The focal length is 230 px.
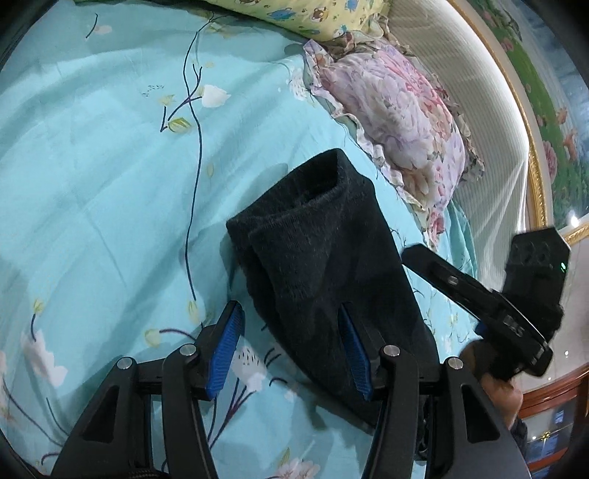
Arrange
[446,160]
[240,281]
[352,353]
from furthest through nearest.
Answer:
1. [446,160]
2. [240,281]
3. [352,353]

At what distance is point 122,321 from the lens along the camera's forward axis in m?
0.07

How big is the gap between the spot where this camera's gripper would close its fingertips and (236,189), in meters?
0.08

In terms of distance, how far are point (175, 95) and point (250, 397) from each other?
0.19 meters

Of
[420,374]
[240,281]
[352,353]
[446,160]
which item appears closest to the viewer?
[420,374]

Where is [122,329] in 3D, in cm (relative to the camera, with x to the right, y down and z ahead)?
(-6.8, 3.3, 7.0)

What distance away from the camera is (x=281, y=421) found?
106mm

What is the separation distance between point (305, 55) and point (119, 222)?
29.7 centimetres

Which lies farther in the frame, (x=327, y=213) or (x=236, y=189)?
(x=236, y=189)

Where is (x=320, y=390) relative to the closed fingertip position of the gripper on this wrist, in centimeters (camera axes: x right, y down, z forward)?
(2.1, 6.2, 0.2)

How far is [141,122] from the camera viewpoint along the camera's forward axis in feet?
0.31

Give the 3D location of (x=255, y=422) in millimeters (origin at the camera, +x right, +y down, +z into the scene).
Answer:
(-19, 95, 96)

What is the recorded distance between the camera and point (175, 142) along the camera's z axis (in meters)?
0.11

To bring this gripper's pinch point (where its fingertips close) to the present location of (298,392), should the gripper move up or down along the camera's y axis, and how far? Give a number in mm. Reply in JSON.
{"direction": "down", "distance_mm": 55}

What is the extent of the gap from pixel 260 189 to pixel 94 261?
0.11 meters

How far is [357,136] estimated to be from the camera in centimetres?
28.8

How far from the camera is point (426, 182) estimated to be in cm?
35.7

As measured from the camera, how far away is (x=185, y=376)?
60 millimetres

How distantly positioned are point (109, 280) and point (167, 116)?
9.9cm

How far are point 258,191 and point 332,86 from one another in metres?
0.25

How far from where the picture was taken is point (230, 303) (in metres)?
0.10

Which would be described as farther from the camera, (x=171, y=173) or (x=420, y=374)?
(x=171, y=173)

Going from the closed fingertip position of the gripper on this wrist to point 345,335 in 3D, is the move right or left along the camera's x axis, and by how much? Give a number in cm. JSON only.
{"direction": "right", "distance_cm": 2.6}

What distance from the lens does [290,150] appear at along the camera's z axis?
0.596 feet

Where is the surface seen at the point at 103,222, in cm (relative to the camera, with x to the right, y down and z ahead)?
(-8.0, -1.1, 7.4)

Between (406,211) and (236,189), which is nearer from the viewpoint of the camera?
(236,189)

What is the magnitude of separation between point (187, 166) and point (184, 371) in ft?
0.33
